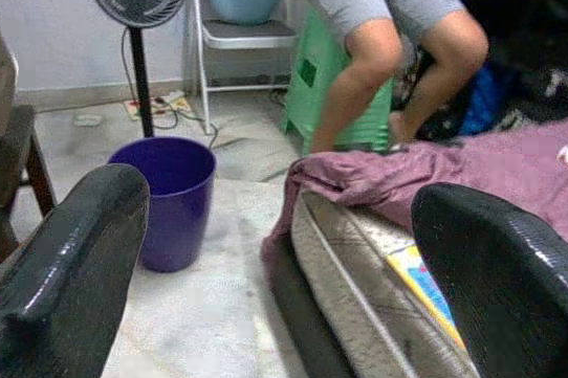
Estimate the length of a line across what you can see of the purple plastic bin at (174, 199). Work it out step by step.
Real size ~ 33.3 cm
Edges: (155, 137), (193, 260)
Size in pixels = sqrt((193 - 155)**2 + (260 - 137)**2) = 129 px
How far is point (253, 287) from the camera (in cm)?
107.0
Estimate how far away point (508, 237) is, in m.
0.07
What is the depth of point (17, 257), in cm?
6.3
